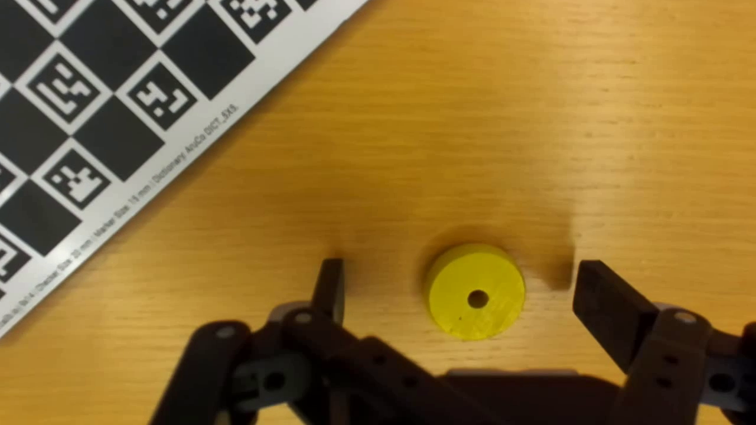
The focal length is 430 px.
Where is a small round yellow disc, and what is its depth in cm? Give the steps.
Position in the image: (458, 298)
Edge pixels: (425, 291), (525, 291)
Apparent span = 525 - 425 = 100 px
Actual span: about 3.6 cm
Distance from the camera = focal length * actual span / apparent span = 430 * 3.6 / 100 = 15.5 cm
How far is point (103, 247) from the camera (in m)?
0.156
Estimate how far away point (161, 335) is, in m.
0.168
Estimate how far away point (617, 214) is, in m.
0.161
